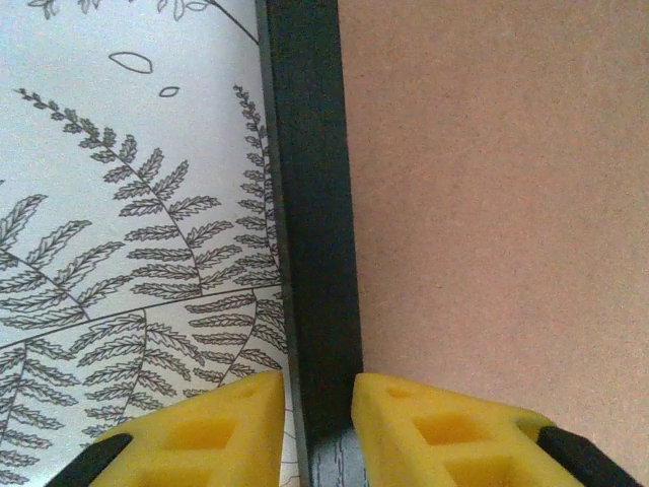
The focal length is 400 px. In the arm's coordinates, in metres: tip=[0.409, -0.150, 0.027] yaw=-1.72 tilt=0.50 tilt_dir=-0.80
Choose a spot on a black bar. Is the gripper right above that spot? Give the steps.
Black bar: at (298, 30)
Going straight down, the gripper lands at: (335, 388)
Offset right in the image ≈ -0.009 m
Offset up in the image ≈ 0.079 m
Image right, in the arm's axes = (cos(yaw), sin(yaw)) = (cos(-1.72), sin(-1.72)) = (-0.149, -0.989)
Image up, in the arm's axes = (-sin(yaw), cos(yaw)) = (0.989, -0.149)
Move = offset right × image right + offset up × image up = -0.009 × (-0.149, -0.989) + 0.079 × (0.989, -0.149) = (0.079, -0.003) m
Target = tip + move = (0.409, -0.150) + (0.079, -0.003) = (0.488, -0.153) m
Distance to move = √(0.079² + (-0.003)²) = 0.079 m
Lined up (within 0.02 m)? 0.079 ≥ 0.02, so no
